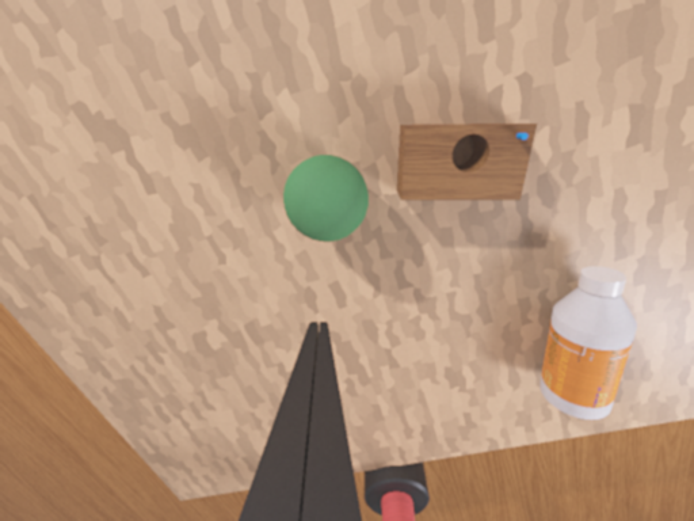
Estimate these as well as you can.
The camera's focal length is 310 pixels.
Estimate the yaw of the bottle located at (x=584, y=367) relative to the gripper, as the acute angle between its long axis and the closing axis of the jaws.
83°
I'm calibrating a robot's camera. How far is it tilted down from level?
65°
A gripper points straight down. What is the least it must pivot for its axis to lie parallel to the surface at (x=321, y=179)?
52°
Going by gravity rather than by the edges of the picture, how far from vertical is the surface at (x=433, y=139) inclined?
90°
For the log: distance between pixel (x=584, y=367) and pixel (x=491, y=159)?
8 inches
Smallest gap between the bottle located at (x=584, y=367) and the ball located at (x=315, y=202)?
8 inches
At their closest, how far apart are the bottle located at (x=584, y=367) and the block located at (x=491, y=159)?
4 inches
